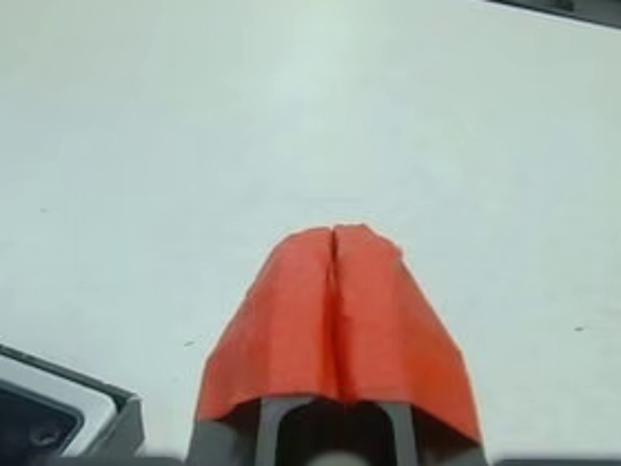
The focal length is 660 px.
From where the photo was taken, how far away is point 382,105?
42.0 cm

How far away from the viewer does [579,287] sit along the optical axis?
11.18 inches

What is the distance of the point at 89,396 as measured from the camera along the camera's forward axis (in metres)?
0.189

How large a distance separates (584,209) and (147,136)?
0.232 meters

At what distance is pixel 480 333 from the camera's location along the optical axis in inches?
10.05

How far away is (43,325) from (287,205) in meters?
0.126

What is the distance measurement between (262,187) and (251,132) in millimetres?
59

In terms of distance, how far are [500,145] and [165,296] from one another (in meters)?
0.223

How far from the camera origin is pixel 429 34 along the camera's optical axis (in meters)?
0.531

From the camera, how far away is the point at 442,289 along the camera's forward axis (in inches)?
10.90

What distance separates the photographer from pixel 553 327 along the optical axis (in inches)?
10.33

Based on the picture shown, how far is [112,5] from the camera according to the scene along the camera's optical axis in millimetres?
525

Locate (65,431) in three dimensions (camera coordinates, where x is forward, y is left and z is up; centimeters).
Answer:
(17.9, 6.8, -5.5)

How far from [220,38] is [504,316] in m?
0.311

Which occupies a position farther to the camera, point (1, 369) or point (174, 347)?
point (174, 347)

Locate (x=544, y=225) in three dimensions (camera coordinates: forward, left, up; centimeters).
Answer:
(32.2, -11.4, 0.3)

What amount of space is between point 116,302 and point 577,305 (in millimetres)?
189

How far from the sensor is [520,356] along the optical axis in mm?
247

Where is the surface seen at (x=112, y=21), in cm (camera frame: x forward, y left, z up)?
(49.7, 14.2, 15.0)
